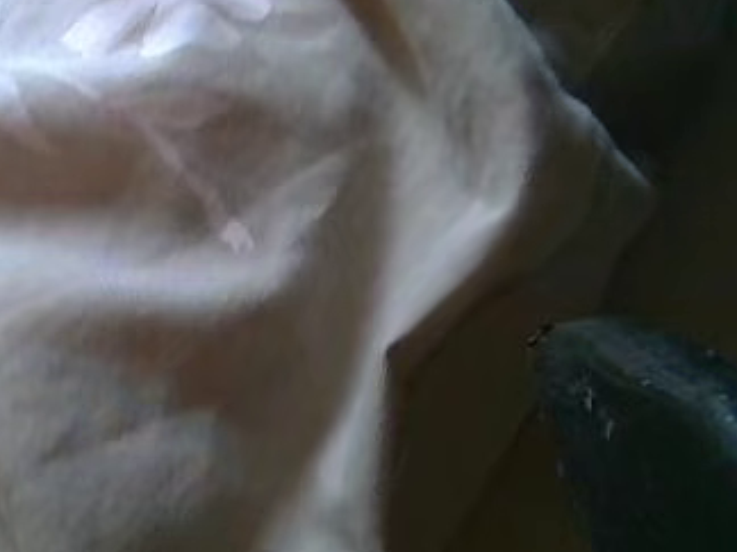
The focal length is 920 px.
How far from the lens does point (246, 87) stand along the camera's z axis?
164mm

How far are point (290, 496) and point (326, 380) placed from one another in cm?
2.0

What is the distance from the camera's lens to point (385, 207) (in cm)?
16.5

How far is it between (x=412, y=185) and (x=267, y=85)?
0.032m

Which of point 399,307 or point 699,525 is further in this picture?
point 399,307

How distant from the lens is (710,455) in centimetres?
7.6

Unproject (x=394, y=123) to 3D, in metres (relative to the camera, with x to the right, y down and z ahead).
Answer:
(0.004, -0.028, 0.170)

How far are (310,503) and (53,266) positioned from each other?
0.058 m

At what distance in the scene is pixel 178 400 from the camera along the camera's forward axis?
0.472ft

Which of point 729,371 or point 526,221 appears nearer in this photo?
point 729,371

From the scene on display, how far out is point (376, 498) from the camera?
0.474 feet

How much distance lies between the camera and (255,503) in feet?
0.470

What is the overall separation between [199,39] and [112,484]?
3.30 inches

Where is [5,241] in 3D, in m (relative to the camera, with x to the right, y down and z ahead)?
(-0.063, -0.006, 0.152)

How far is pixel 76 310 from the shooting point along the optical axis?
14.7 centimetres

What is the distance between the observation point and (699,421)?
7.8 centimetres

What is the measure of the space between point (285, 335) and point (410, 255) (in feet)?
0.089

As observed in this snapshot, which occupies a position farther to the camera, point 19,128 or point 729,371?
point 19,128

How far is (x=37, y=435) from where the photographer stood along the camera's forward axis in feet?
0.450

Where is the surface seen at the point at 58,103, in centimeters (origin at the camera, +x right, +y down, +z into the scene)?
(-5.7, -3.2, 16.3)

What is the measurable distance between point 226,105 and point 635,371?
98mm
